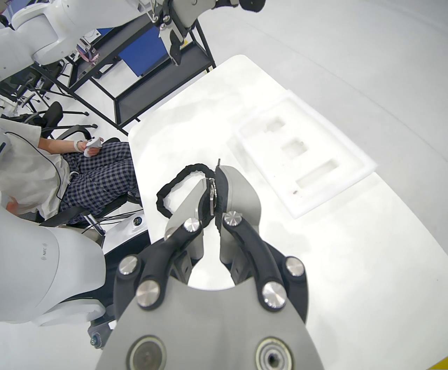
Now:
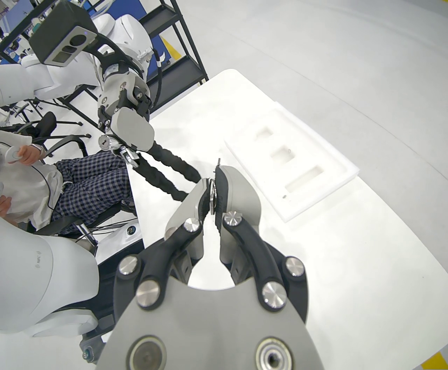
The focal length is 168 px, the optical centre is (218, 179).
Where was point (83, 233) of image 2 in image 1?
[90, 223]
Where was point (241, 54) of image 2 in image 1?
[250, 40]
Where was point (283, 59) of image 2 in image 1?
[294, 45]
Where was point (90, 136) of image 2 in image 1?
[96, 127]
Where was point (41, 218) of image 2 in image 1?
[49, 208]
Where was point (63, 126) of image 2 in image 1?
[69, 116]
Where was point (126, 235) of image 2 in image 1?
[132, 225]
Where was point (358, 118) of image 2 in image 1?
[372, 109]
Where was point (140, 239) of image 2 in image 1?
[146, 230]
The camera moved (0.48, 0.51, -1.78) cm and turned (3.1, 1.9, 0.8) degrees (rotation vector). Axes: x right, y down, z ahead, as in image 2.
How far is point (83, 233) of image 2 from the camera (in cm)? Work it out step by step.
Same point in image 1: (90, 223)
Lens distortion: too large to triangulate
Depth ≈ 80.2 cm
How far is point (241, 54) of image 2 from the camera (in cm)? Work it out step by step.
Same point in image 1: (250, 40)
Lens distortion: too large to triangulate
Depth ≈ 176.0 cm
